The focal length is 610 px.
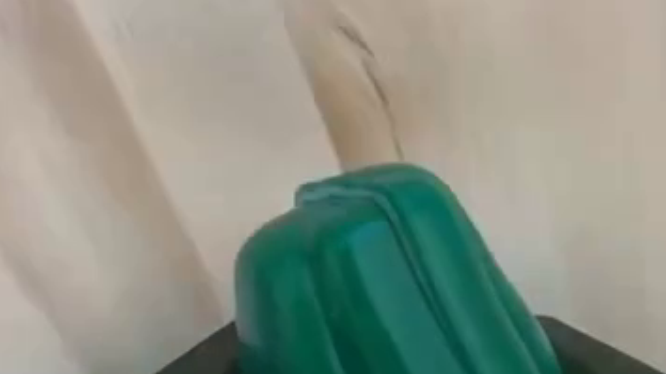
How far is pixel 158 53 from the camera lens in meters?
0.14

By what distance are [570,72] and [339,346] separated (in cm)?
9.9

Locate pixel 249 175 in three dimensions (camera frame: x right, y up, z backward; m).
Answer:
(-0.021, 0.003, -0.154)

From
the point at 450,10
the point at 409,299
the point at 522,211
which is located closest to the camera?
the point at 409,299

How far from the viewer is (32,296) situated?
0.17 metres

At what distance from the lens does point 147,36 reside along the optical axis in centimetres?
13.9

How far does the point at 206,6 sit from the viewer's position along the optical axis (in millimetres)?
137

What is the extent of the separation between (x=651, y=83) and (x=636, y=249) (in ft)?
0.16

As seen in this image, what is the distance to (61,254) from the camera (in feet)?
0.54

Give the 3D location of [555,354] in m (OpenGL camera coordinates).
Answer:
(0.033, -0.025, -0.087)

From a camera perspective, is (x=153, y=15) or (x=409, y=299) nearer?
(x=409, y=299)

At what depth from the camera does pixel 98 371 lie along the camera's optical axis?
0.19 metres

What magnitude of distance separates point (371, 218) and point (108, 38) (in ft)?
0.29

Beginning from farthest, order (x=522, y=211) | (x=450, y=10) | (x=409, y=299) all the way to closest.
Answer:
(x=522, y=211) > (x=450, y=10) > (x=409, y=299)

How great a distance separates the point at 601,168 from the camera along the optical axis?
0.16m

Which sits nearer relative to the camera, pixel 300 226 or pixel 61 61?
pixel 300 226

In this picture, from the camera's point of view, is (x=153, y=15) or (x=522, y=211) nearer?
(x=153, y=15)

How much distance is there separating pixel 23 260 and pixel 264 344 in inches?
4.43

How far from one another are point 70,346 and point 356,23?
0.416 feet

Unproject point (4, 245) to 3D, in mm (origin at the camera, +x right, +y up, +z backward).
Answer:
(-88, -16, -163)

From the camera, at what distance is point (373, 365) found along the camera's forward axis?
0.247 ft

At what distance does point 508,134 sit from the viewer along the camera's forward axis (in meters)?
0.15

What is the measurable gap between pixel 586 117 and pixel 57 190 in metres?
0.13
